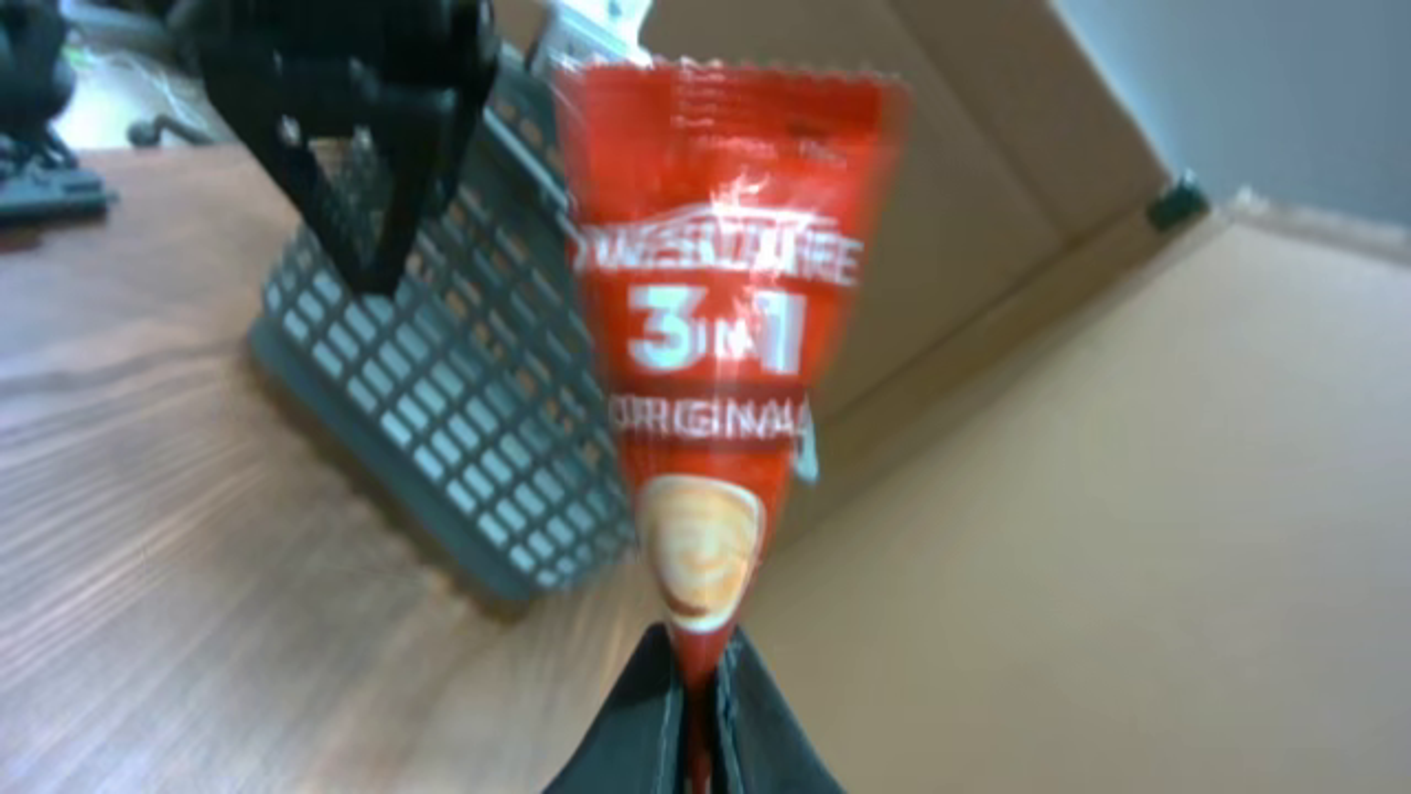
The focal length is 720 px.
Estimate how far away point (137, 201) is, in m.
0.56
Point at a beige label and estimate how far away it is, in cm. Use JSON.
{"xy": [697, 514], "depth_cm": 7.6}
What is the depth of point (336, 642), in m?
0.45
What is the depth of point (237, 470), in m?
0.47
